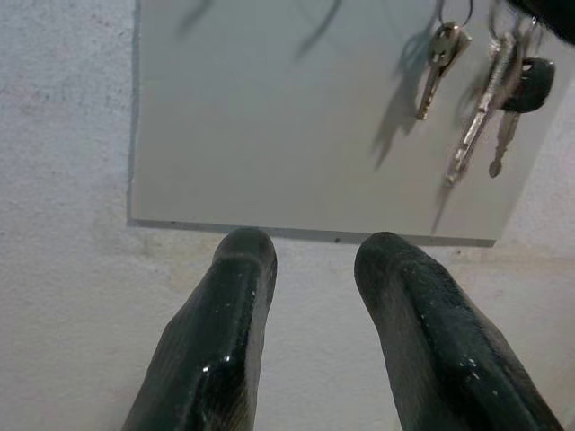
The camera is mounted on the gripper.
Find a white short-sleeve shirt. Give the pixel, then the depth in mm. not in this picture
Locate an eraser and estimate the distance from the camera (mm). not visible
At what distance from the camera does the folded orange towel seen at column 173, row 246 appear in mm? no folded orange towel visible
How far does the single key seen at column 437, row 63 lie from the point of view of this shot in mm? 224mm
